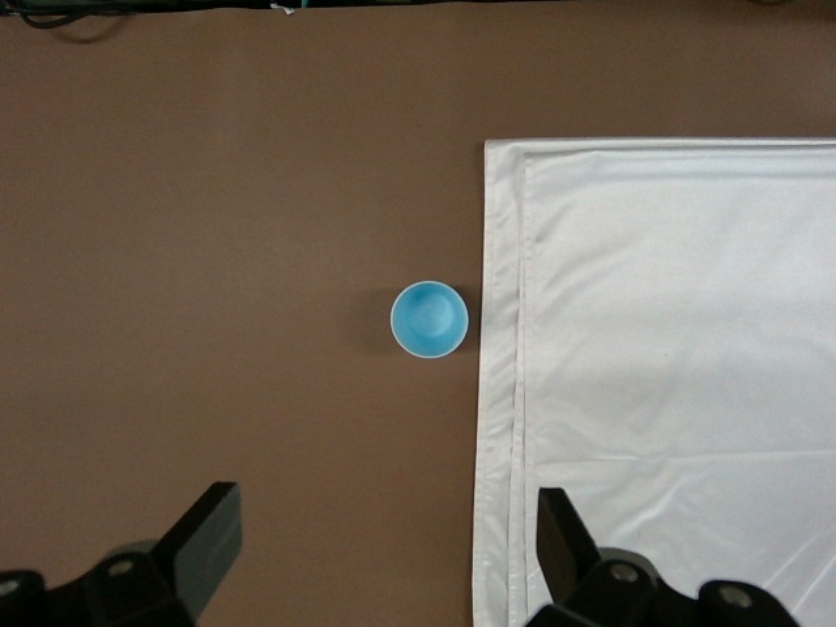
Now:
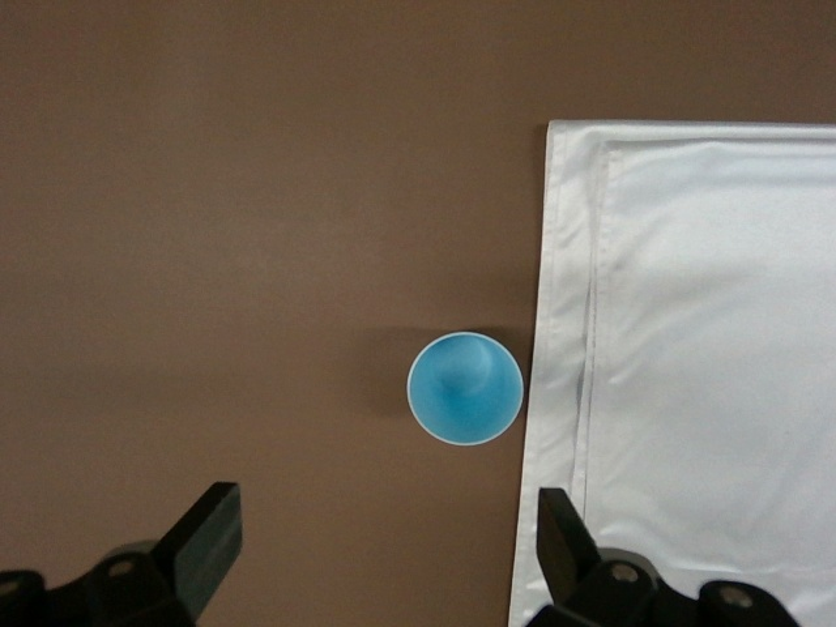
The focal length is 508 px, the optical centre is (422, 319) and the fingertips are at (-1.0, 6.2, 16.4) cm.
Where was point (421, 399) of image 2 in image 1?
[401, 329]
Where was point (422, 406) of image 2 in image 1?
[401, 334]
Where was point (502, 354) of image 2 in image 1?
[454, 297]
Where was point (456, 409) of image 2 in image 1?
[427, 340]
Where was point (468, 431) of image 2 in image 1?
[434, 349]
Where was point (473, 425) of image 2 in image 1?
[437, 345]
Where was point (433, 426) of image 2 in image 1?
[409, 346]
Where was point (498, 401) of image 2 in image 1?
[453, 328]
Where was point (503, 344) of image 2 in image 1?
[455, 289]
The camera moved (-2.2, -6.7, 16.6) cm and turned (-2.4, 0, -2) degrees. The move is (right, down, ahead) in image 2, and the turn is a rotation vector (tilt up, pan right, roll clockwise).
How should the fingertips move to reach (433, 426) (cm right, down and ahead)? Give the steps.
Same point in image 1: (409, 346)
Lens distortion: small
Without the rotation = (409, 346) rotated by (2.4, 0, 2) degrees = (408, 324)
Shift in y = 324 − 426 = -102 px
Pixels from centre = 324 − 319 = 5 px
Depth = (focal length × move down − pixels from centre × move ahead) ÷ shift = (508 × (-6.7) − 5 × 16.6) ÷ (-102) = (-3403.6 − 83) ÷ (-102) = -3486.6 ÷ (-102) = 34.2 cm
Right of the camera = (x − centre x) × depth ÷ focal length = (433 − 422) × 34.2 ÷ 508 = 0.7 cm
Down from the camera = (y − centre y) × depth ÷ focal length = (426 − 319) × 34.2 ÷ 508 = 7.2 cm
From the fingertips = (right, down, depth) − fingertips = (0.7, 7.2, 34.2) − (-1.0, 6.2, 16.4) = (1.7, 1.0, 17.8) cm
Between the fingers? no
